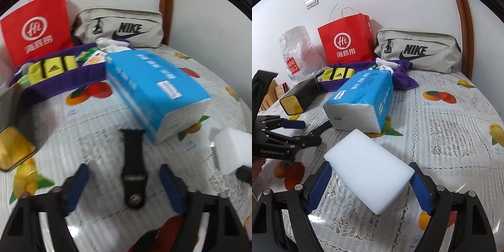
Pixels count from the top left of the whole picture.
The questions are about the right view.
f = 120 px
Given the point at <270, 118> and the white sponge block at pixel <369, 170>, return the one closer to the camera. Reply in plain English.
The white sponge block at pixel <369, 170>, I think.

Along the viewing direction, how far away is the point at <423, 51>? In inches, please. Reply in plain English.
14.2 inches from the camera.

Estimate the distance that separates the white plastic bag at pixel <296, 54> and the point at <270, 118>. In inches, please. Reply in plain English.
I'd say 17.4 inches.

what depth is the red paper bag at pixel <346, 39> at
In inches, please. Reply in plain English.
Estimated at 16.4 inches.

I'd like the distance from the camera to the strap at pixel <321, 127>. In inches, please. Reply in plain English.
Depth: 8.2 inches.

